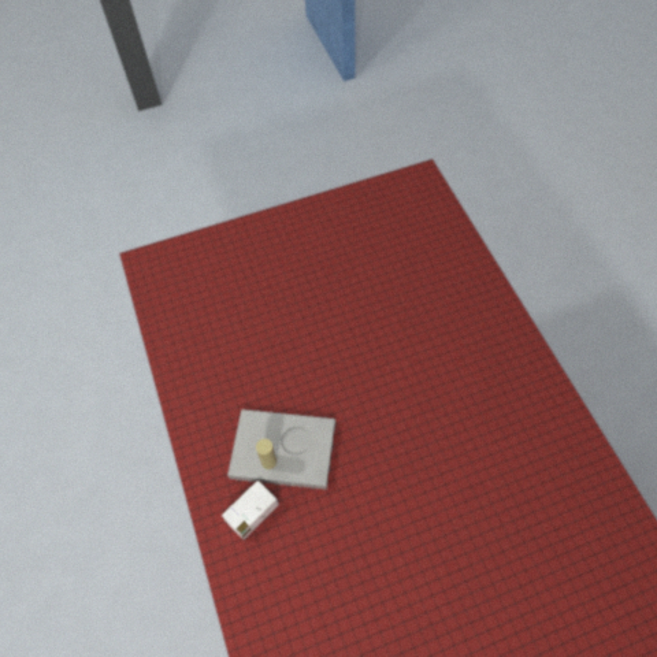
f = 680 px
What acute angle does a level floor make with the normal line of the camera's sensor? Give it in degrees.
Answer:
59
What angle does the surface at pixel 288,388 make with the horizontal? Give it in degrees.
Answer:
0
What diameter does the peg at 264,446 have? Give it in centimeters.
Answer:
2.6
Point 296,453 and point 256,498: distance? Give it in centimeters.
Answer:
10.1
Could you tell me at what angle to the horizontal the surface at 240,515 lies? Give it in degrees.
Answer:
0
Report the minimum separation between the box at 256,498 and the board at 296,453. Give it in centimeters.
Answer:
0.8
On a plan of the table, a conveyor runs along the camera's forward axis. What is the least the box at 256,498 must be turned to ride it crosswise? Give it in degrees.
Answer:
46
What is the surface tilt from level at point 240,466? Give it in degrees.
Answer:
0
